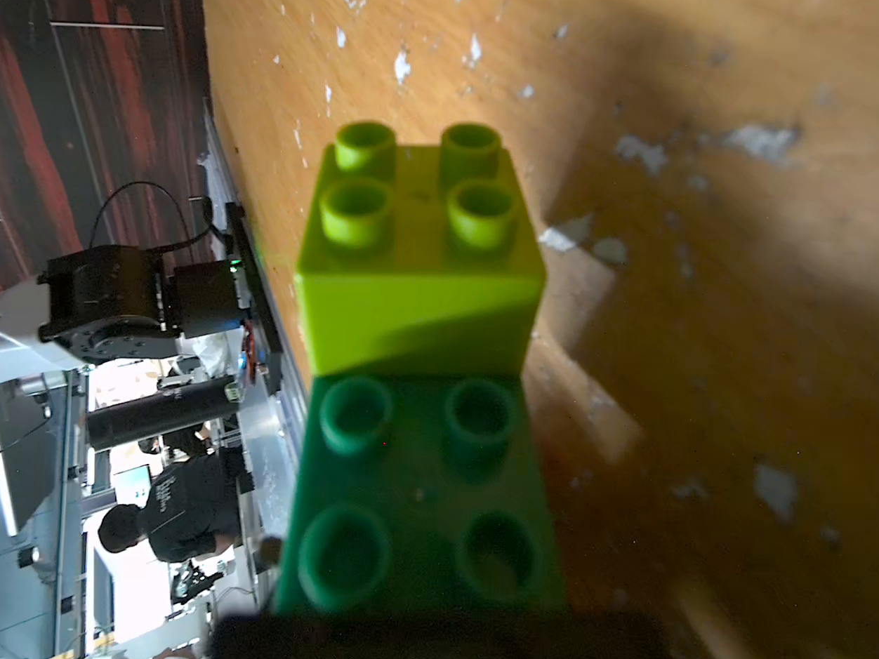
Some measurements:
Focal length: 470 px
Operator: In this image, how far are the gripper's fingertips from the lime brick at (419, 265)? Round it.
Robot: about 0.06m
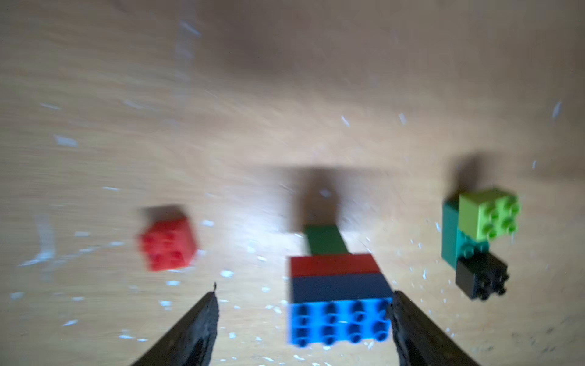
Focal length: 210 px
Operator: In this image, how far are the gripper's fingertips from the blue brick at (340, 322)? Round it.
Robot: about 0.04m
